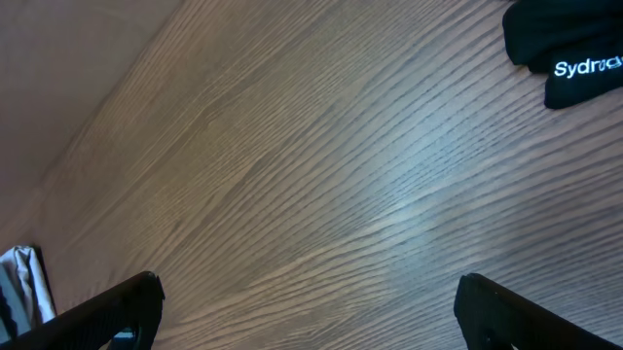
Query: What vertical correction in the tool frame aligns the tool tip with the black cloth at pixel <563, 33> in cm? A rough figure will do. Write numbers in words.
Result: Up seven centimetres
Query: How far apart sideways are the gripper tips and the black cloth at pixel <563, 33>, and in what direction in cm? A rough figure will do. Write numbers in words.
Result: Right seventeen centimetres
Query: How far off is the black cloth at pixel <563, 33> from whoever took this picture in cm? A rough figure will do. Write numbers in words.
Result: Twenty-one centimetres
